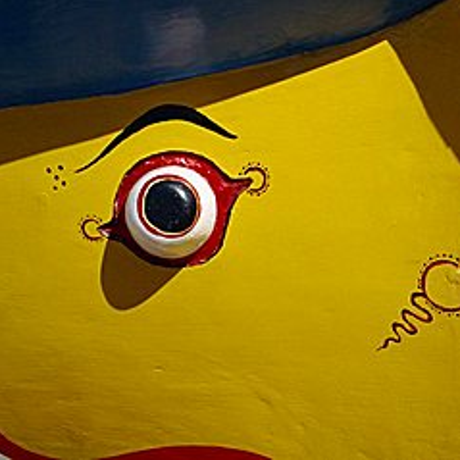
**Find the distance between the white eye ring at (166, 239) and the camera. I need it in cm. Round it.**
around 140 centimetres

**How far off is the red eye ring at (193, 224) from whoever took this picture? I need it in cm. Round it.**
around 140 centimetres

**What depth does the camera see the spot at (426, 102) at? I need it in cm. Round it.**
around 141 centimetres

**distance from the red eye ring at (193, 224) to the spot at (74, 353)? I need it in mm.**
around 189 millimetres

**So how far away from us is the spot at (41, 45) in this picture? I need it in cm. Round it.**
around 145 centimetres

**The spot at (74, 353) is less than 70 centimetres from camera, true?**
no

